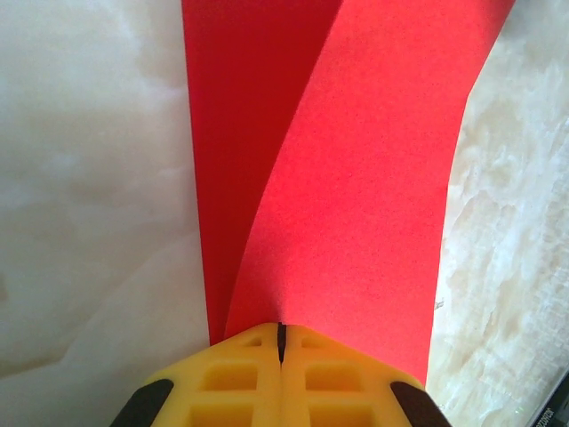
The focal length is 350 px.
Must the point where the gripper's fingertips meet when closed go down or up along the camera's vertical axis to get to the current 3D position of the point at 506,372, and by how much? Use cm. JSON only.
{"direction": "down", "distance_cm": 7.4}

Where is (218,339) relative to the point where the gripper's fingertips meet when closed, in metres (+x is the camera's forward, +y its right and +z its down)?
(-0.010, -0.015, -0.005)

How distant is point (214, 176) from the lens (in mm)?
73

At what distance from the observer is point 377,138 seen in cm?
10.1

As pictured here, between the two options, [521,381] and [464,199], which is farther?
[521,381]

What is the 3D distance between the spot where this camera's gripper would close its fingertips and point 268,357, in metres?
0.022

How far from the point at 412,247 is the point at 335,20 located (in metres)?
0.080

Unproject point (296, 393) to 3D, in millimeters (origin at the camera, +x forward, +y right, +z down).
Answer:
(60, 3, 31)

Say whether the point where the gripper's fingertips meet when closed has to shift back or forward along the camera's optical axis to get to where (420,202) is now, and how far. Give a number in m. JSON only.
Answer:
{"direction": "forward", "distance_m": 0.029}

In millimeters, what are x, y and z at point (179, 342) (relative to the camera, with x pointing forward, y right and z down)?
(78, -22, 28)

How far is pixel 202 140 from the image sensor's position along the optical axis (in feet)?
0.229

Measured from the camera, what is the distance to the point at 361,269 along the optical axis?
0.110 m

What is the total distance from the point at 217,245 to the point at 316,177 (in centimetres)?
3.1

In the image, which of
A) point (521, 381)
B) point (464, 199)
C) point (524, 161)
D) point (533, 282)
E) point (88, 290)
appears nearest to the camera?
point (88, 290)

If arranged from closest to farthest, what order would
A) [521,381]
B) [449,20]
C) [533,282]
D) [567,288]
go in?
[449,20]
[533,282]
[521,381]
[567,288]

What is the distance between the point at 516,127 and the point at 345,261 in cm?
11.9

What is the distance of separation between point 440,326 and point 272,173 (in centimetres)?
12.3

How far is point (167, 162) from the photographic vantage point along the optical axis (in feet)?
0.220

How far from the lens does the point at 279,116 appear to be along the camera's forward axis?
3.12 inches

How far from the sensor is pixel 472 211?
0.152 m

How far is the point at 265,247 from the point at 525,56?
0.488 ft

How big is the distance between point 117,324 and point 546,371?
15.52 inches

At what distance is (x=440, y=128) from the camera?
11.9cm

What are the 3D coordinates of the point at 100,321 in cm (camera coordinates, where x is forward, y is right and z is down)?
(6.6, -3.4, 2.0)

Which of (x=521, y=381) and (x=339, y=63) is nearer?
(x=339, y=63)

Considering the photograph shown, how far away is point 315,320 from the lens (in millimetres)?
102

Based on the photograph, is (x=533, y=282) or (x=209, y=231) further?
(x=533, y=282)
